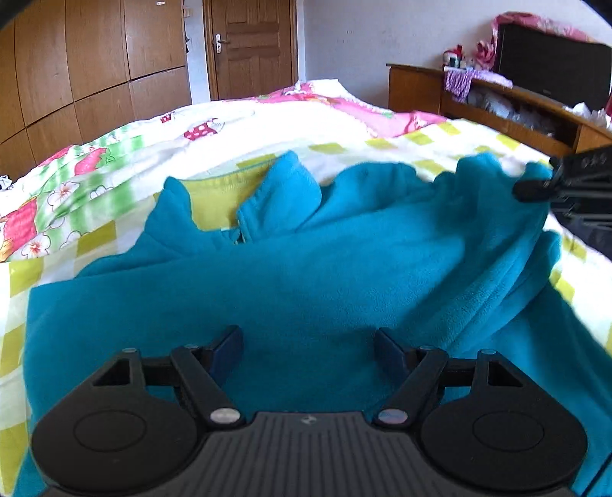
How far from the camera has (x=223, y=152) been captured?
1.189 ft

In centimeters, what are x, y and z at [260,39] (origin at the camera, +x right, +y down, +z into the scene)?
(-43.4, -206.6, 197.0)

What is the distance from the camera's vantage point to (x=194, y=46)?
5.685 feet

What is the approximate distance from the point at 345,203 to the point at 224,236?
110mm

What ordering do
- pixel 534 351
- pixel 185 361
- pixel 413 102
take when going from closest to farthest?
pixel 185 361 → pixel 534 351 → pixel 413 102

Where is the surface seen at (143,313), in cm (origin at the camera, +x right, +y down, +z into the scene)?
(-10.7, 3.1, 16.2)

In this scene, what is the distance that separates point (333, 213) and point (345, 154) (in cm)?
17.5

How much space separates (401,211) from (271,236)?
0.109 m

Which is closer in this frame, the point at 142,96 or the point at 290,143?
the point at 290,143

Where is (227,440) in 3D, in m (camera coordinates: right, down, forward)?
(-0.017, 0.037, 0.051)

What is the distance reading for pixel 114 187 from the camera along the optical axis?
12.60 inches

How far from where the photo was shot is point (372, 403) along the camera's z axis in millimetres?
125

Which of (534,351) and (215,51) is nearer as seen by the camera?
(534,351)

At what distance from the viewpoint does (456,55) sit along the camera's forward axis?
42.65 inches

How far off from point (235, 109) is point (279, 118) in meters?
0.285

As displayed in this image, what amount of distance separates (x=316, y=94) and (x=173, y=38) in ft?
4.545

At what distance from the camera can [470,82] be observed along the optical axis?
775 mm

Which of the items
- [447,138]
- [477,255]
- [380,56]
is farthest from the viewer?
[380,56]

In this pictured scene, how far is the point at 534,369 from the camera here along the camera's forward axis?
127 mm

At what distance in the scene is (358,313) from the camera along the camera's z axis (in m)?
0.162

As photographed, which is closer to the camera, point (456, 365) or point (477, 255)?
point (456, 365)

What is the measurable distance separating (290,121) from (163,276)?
1.131 feet

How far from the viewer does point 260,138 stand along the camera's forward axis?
38.8cm
